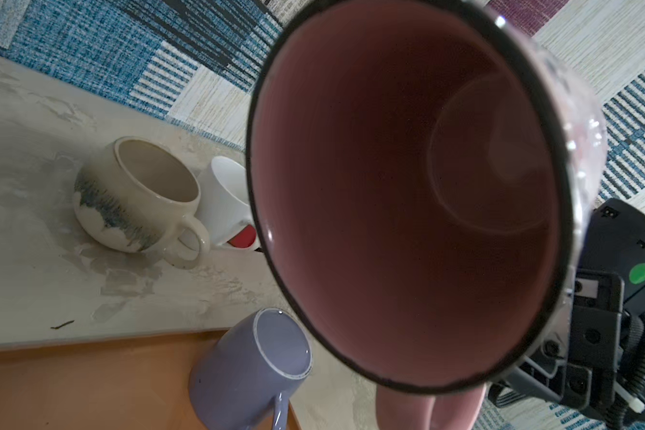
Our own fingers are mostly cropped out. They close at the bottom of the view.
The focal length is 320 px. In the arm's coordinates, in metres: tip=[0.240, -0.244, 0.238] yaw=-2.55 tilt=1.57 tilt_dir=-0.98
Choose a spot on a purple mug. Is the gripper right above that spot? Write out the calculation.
Purple mug: pixel (249, 372)
Where the gripper would land: below the image
Gap right in the image ≈ 0.030 m
Gap up in the image ≈ 0.143 m
Image right, in the arm's axes = (cos(yaw), sin(yaw)) = (cos(-2.55), sin(-2.55)) = (-0.830, -0.558)
Image up, in the arm's axes = (-sin(yaw), cos(yaw)) = (0.558, -0.830)
Move = gap right × image right + gap up × image up = 0.030 × (-0.830, -0.558) + 0.143 × (0.558, -0.830) = (0.055, -0.135) m
Goal = tip + move = (0.240, -0.244) + (0.055, -0.135) = (0.295, -0.379) m
Distance to move = √(0.055² + (-0.135)²) = 0.146 m
Lined up (within 0.02 m)? 0.146 ≥ 0.02, so no
